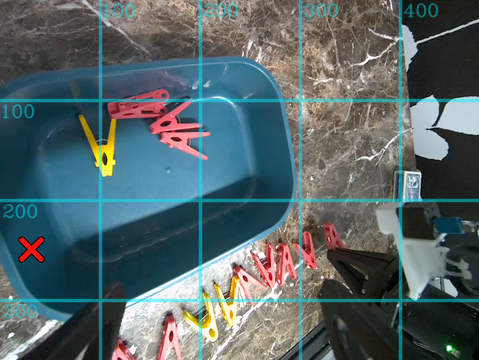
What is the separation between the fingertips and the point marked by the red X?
Approx. 0.144 metres
